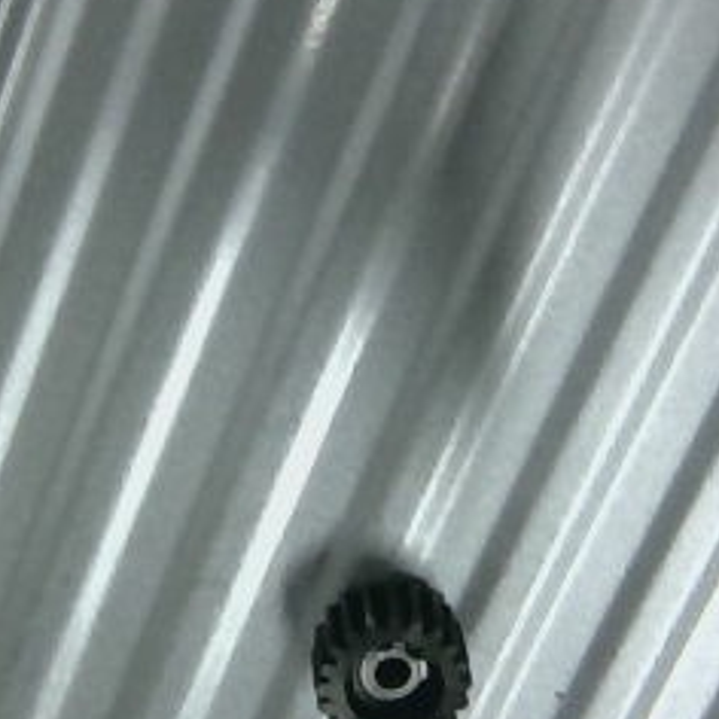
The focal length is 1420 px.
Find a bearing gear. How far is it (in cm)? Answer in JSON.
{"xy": [391, 656], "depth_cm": 19.4}
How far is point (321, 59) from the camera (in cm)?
18.2
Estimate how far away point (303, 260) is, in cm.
18.9
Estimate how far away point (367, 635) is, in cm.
19.0
